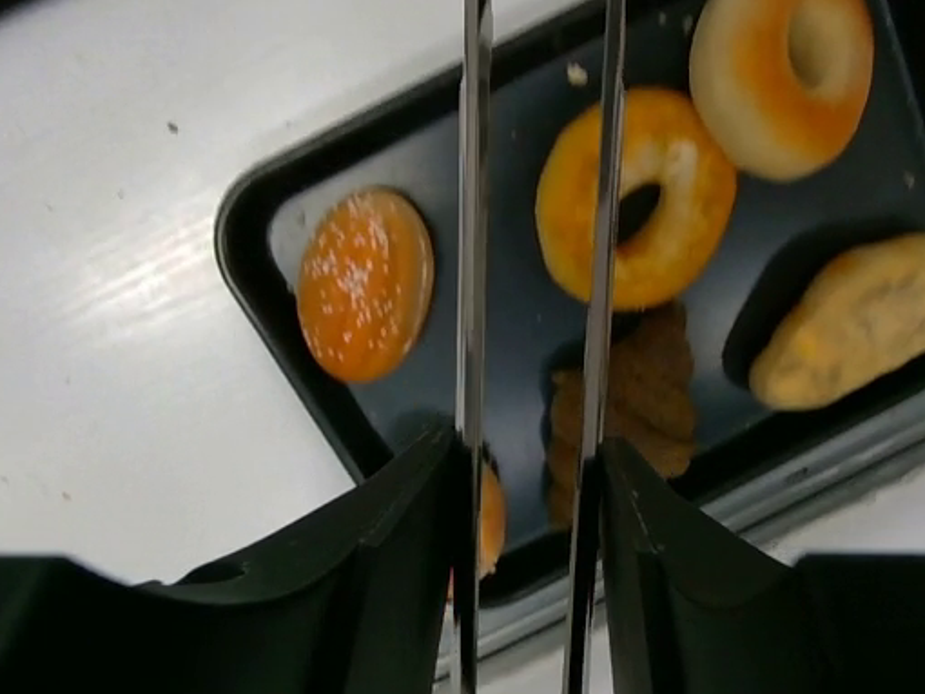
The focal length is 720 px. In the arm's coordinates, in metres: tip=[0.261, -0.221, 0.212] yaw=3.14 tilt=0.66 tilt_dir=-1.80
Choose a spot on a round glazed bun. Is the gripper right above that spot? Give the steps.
Round glazed bun: pixel (782, 46)
Spot straight below the gripper: (475, 305)
Offset right in the picture ≈ 0.119 m
Offset up in the picture ≈ 0.108 m
Picture right, in the arm's axes = (cos(yaw), sin(yaw)) = (cos(3.14), sin(3.14)) = (-1.000, 0.002)
Picture up, in the arm's axes = (-sin(yaw), cos(yaw)) = (-0.002, -1.000)
Move = offset right × picture right + offset up × picture up = 0.119 × (-1.000, 0.002) + 0.108 × (-0.002, -1.000) = (-0.119, -0.108) m
Goal = tip + move = (0.261, -0.221) + (-0.119, -0.108) = (0.142, -0.329) m
Length of the move = √((-0.119)² + (-0.108)²) = 0.161 m
Lined up (within 0.02 m)? 0.161 ≥ 0.02, so no
